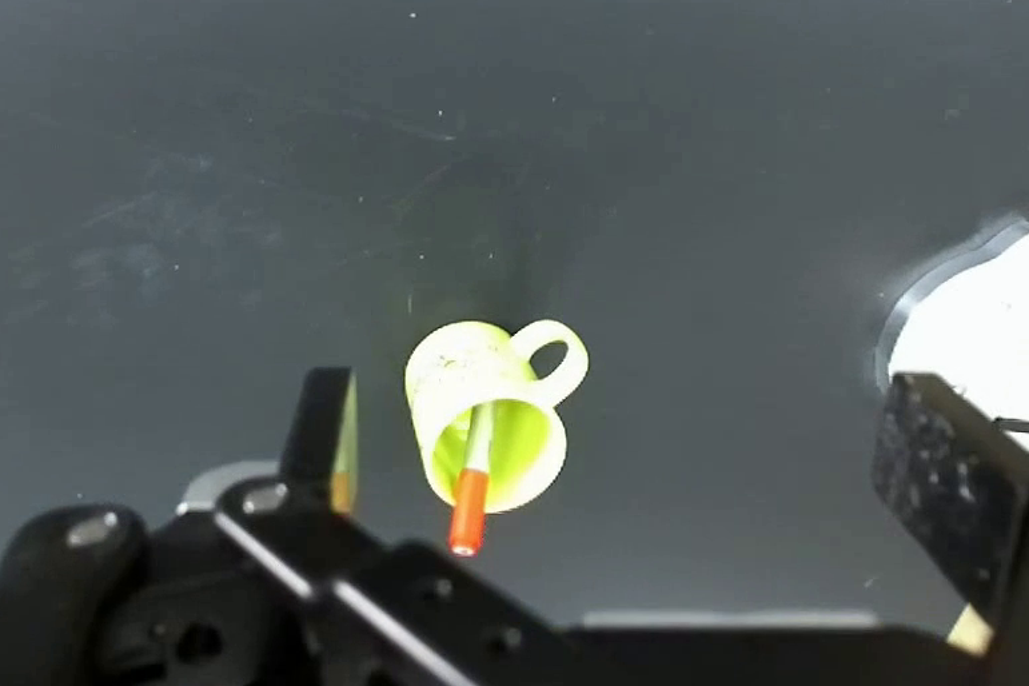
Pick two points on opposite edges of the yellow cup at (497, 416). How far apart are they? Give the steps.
True span ≈ 11.9 cm
Endpoints: (496, 325), (499, 509)
Span in the image = √((499 - 496)² + (509 - 325)²) = 184 px
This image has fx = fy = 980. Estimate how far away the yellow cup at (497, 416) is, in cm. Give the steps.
Distance from the camera = focal length · true span / span in the image = 980 · 11.9 / 184 = 63.4 cm
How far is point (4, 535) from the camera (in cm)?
66.4
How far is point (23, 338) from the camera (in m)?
0.60
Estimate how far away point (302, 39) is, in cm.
55.5
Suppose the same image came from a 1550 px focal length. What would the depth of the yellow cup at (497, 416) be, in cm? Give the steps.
Distance from the camera = focal length · true span / span in the image = 1550 · 11.9 / 184 = 100.2 cm
